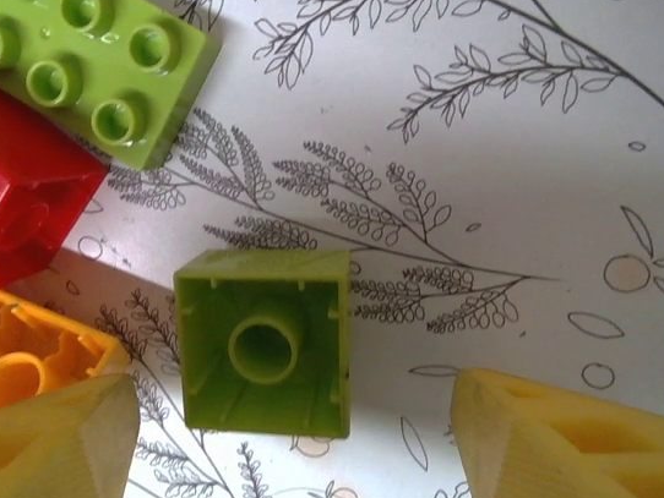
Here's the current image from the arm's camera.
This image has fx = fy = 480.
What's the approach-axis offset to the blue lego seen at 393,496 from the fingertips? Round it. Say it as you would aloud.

Not found.

Give the pixel coordinates of a green lego.

266,341

